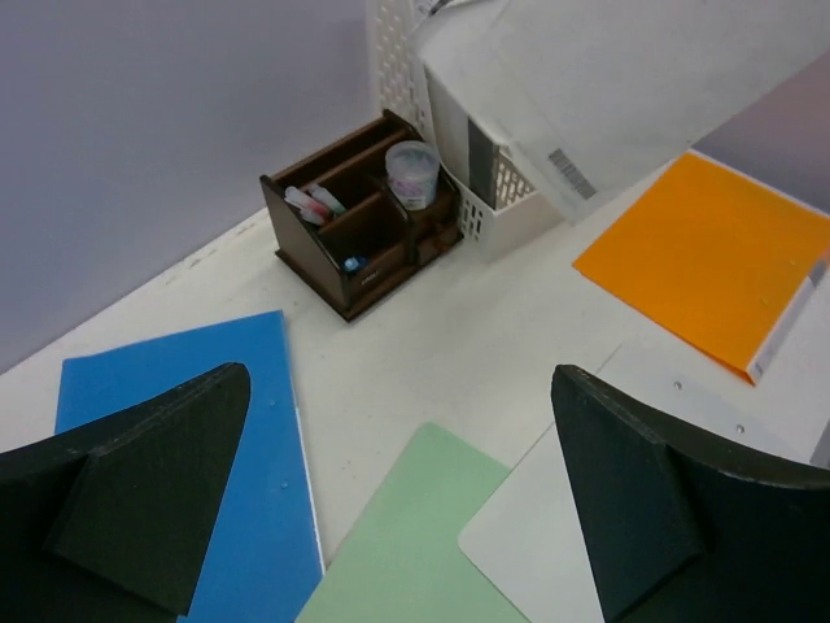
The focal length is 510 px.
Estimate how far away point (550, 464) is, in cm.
50.6
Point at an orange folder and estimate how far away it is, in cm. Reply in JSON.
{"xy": [719, 256], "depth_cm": 66.6}
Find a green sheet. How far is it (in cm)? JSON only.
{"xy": [398, 570], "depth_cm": 44.4}
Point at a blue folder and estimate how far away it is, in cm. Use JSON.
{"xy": [263, 561], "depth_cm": 44.2}
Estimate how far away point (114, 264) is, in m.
0.581
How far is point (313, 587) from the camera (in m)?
0.431
